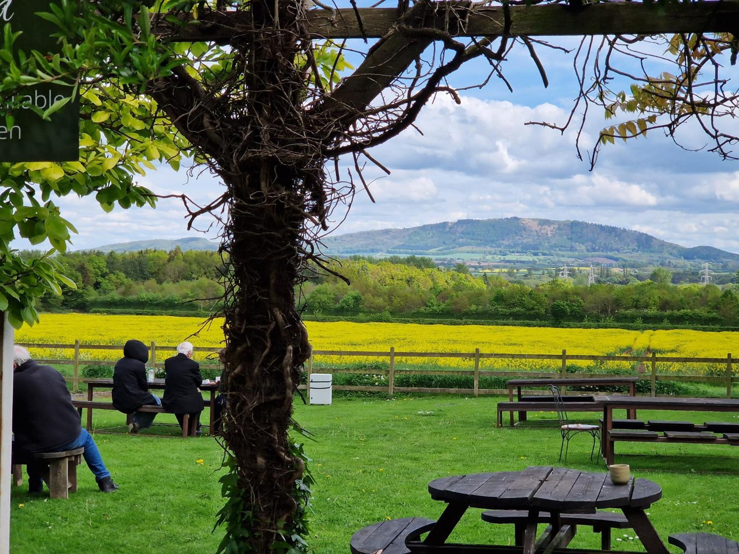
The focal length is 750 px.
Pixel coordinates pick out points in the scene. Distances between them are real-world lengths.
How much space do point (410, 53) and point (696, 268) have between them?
199 ft

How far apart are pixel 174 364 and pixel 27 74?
7.86m

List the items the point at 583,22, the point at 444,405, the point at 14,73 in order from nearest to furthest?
the point at 14,73, the point at 583,22, the point at 444,405

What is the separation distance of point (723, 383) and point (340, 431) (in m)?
10.3

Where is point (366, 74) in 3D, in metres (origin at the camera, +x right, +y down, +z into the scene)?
(-0.01, -0.77, 2.84)

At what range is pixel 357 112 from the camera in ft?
9.29

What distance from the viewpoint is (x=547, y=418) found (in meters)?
13.5

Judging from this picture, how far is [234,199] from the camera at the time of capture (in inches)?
116

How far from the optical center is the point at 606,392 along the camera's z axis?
52.9 feet

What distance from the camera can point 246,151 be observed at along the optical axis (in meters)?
2.87

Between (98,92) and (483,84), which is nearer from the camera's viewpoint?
(483,84)

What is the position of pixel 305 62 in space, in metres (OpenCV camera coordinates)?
(-0.26, -0.87, 3.05)

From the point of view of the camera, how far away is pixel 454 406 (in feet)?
48.7

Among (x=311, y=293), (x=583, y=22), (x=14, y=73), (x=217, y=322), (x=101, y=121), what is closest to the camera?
(x=14, y=73)

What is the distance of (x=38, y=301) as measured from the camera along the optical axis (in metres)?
27.3

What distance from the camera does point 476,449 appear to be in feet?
32.2

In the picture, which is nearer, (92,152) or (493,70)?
(493,70)

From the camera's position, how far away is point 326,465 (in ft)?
28.2

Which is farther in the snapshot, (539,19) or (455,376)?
(455,376)

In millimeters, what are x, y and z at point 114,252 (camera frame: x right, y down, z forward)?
(-12112, -1166, 35625)

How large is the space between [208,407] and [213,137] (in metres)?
13.3

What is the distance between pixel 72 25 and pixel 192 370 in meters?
8.10

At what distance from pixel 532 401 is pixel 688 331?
1908 cm
